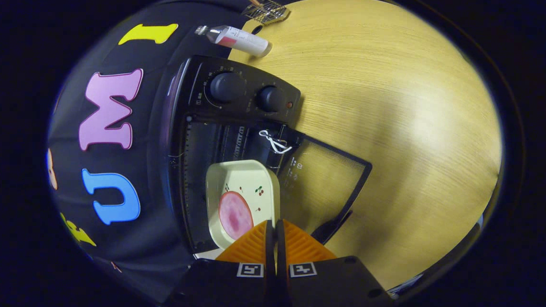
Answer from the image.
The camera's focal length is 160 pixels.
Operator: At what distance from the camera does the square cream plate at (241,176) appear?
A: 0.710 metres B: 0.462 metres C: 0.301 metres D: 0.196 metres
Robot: D: 0.196 metres
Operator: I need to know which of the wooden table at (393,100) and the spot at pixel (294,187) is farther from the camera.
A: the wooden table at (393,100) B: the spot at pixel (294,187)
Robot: B: the spot at pixel (294,187)
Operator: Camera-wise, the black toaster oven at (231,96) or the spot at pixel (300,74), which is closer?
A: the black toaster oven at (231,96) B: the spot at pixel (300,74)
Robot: A: the black toaster oven at (231,96)
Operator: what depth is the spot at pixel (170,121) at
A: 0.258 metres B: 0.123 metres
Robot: B: 0.123 metres
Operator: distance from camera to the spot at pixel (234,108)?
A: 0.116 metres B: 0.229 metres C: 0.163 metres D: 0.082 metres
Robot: C: 0.163 metres
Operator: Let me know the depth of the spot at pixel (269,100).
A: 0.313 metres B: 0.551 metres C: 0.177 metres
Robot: C: 0.177 metres
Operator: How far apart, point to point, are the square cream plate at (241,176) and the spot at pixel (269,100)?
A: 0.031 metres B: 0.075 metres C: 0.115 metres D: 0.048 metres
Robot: C: 0.115 metres
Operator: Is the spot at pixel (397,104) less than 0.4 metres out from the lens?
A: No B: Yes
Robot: B: Yes
